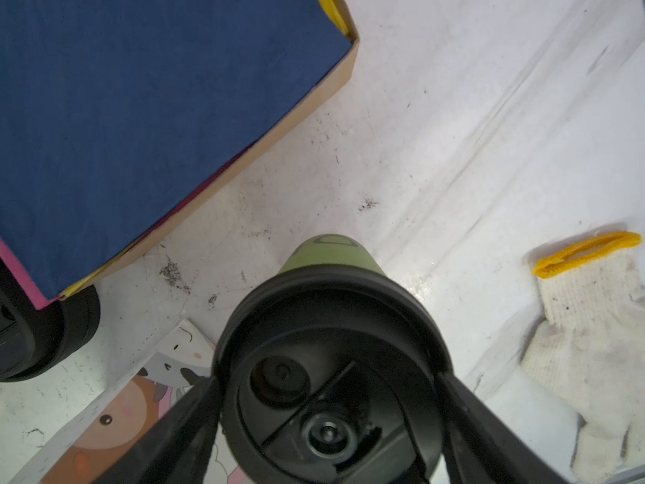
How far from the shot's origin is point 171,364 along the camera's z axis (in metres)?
0.180

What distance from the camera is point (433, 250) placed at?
0.199 metres

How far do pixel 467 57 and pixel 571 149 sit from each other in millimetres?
91

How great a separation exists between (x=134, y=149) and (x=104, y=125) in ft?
0.056

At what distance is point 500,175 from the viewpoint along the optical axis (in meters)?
0.184

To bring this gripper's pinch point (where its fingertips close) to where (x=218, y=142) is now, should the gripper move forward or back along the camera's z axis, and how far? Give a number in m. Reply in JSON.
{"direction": "forward", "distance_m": 0.038}

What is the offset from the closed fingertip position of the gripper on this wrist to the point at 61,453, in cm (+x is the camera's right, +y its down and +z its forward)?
(-11.7, 3.8, 2.6)

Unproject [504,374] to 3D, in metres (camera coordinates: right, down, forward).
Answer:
(0.150, 0.101, 0.224)

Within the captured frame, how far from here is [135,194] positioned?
14.1 centimetres

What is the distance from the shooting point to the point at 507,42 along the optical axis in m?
0.164

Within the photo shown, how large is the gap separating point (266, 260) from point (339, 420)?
13.7 centimetres

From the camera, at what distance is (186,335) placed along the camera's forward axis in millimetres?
206

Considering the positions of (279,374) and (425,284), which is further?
(425,284)

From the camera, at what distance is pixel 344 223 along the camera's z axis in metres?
0.196

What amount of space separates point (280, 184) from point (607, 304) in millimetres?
249

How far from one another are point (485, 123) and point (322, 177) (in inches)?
4.41

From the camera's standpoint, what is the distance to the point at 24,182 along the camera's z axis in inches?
5.48

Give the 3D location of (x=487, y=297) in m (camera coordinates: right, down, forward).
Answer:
(0.126, 0.039, 0.207)

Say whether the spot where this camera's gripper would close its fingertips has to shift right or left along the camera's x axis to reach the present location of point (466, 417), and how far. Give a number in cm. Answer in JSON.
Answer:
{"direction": "right", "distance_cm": 3.9}

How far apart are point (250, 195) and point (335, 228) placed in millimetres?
65

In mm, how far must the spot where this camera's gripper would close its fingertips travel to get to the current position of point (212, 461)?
110

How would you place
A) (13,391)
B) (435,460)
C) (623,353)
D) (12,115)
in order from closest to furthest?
1. (435,460)
2. (12,115)
3. (623,353)
4. (13,391)

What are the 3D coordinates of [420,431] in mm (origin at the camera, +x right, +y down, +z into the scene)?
(30, 54, 84)

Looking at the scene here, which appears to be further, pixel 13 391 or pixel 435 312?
pixel 13 391

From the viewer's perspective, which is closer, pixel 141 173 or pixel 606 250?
pixel 141 173

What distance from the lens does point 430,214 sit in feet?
0.631

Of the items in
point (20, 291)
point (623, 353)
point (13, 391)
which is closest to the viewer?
point (20, 291)
